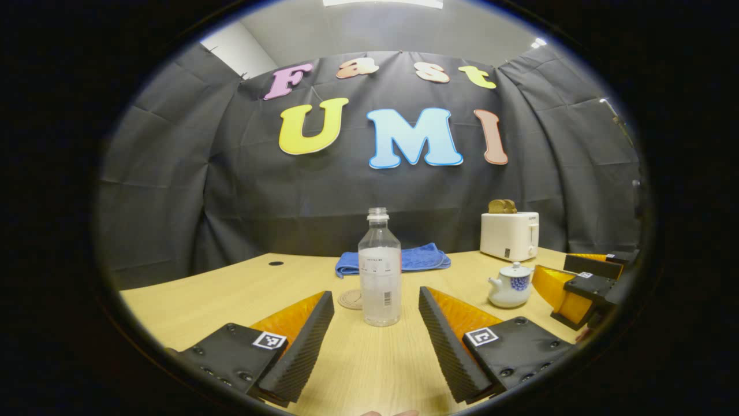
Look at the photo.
Q: What's the distance between the surface at (397, 218) and the surface at (386, 150)? Measure in mm.
A: 303
Q: Tell me the distance from the viewpoint to the surface at (272, 163). Measure in mm.
A: 717
Q: Given 300 mm, is the surface at (482, 173) nearer the camera than that? Yes or no?
A: no
Q: Quick one: depth of the surface at (288, 240)? Measure in mm.
A: 740
Q: Estimate the distance between the camera and the surface at (410, 145). Measure in mm.
A: 677
Q: Find the distance between the surface at (410, 145) and the surface at (288, 240). Measure in mm.
A: 680
Q: Depth reading at the surface at (363, 77)? Measure in mm.
A: 737
